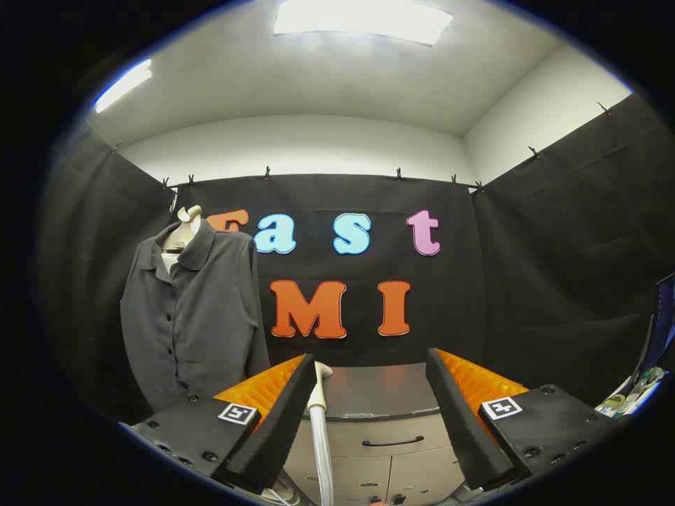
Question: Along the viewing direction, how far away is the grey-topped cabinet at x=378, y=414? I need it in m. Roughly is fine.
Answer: 0.32 m

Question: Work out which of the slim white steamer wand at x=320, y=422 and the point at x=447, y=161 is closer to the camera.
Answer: the slim white steamer wand at x=320, y=422

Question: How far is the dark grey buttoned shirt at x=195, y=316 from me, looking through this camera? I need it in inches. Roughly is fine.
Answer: 17 in

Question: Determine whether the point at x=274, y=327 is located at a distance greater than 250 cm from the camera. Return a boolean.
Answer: false

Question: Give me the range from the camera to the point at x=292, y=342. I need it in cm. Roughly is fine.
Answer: 109 cm

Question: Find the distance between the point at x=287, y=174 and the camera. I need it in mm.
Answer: 1398 mm

